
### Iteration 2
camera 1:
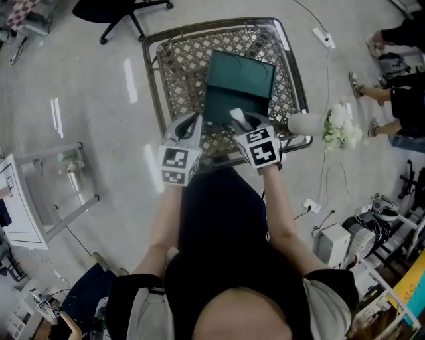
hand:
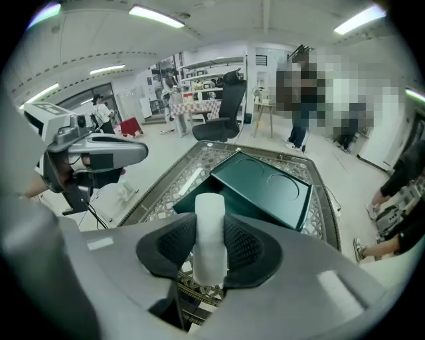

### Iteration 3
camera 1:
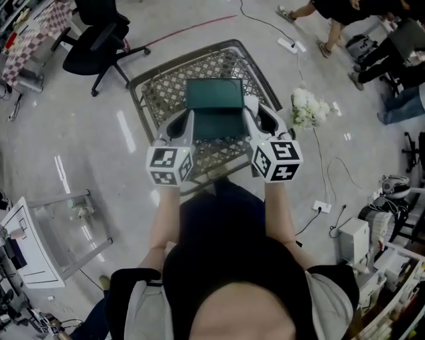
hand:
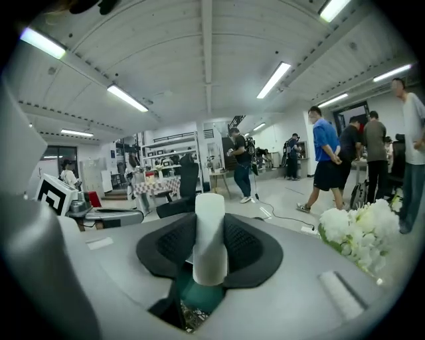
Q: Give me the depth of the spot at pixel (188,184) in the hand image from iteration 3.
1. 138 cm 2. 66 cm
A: 1
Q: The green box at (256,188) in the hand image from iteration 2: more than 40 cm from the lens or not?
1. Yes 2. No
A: 2
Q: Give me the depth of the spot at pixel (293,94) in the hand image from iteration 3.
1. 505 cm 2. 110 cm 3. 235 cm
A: 3
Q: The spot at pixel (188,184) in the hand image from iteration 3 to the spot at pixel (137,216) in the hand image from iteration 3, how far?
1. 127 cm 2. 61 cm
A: 1
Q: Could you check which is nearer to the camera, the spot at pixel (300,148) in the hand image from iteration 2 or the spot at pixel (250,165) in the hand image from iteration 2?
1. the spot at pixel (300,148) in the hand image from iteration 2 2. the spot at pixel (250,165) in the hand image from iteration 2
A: 2
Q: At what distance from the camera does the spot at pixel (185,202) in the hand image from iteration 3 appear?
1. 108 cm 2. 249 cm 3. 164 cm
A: 1
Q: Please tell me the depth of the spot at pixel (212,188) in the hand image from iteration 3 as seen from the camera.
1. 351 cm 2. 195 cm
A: 1
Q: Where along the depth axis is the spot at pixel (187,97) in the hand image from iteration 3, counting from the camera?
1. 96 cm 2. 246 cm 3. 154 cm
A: 2
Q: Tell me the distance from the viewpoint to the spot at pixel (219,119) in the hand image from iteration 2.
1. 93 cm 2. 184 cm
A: 1
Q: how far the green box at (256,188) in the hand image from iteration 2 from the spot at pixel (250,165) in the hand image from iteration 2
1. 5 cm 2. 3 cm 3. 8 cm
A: 3
